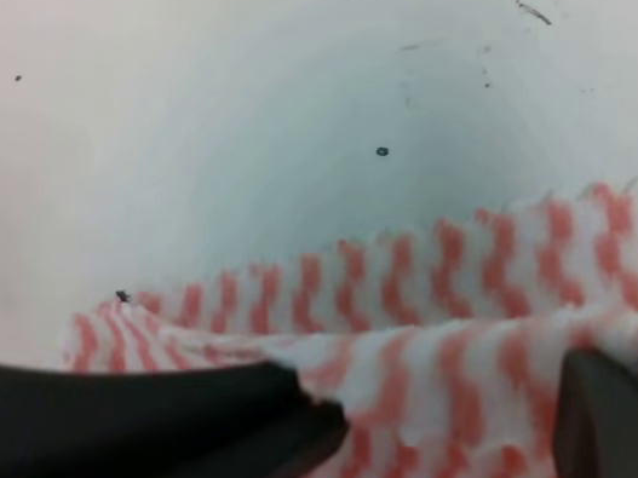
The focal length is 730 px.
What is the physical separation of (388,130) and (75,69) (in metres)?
0.138

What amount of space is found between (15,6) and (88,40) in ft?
0.166

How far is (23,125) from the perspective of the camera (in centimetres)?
29.6

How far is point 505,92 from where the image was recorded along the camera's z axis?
21.9 cm

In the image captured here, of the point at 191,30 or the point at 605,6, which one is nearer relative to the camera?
the point at 605,6

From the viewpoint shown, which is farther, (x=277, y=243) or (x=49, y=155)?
(x=49, y=155)

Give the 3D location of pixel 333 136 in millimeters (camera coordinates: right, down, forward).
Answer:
(5, -33, 238)

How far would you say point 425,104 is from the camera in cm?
22.8

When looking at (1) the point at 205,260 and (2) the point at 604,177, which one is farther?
(1) the point at 205,260

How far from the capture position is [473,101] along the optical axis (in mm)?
222

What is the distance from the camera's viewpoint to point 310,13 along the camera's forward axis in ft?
0.846

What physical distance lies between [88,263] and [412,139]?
0.120m

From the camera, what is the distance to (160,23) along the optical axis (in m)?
0.285

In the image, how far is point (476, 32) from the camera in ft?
0.753

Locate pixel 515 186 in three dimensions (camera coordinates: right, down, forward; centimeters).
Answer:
(5.5, -1.5, 20.8)

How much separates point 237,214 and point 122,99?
0.074m

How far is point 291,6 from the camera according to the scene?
0.263 meters

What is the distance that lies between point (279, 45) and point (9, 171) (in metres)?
0.118

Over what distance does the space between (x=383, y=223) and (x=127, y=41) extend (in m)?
0.136

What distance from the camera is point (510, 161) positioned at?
21.1 centimetres

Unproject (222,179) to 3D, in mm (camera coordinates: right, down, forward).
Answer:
(-33, -20, 249)
